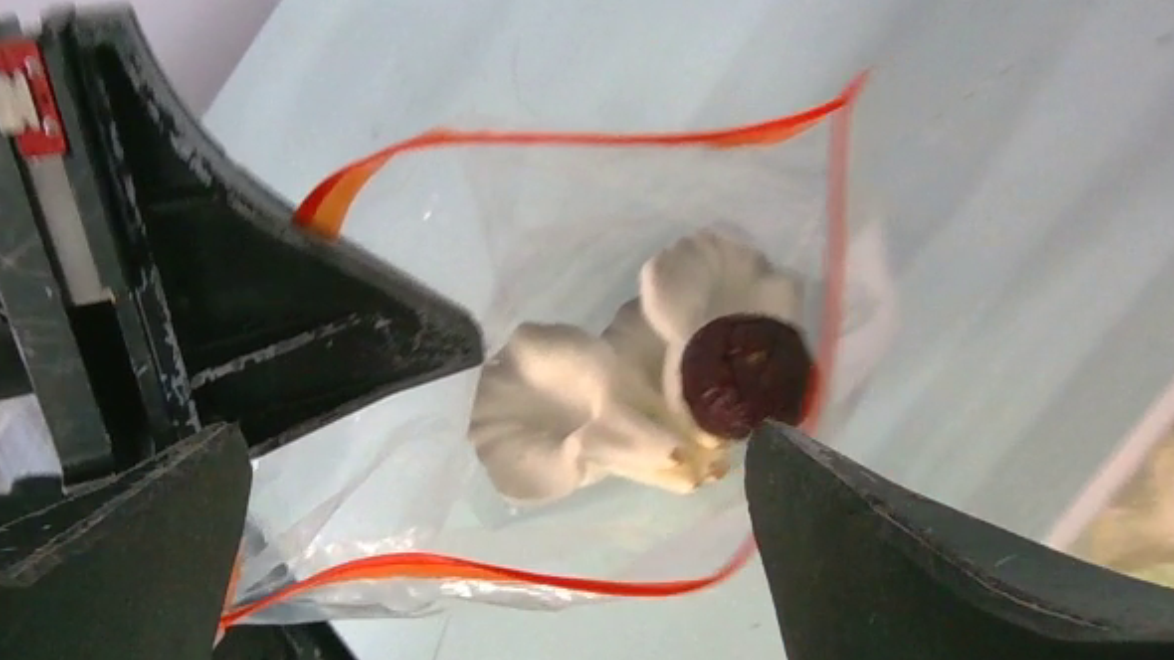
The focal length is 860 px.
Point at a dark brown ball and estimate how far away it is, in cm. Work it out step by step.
Pixel: (747, 362)
Edge pixels: (683, 393), (809, 354)
Apparent span = √((809 - 683)² + (393 - 354)²) = 132 px
Physical span ≈ 4.8 cm
Depth = focal length · physical span / apparent span = 860 · 4.8 / 132 = 31.3 cm
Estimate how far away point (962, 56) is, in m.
0.388
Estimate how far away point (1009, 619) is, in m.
0.073
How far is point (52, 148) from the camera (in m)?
0.156
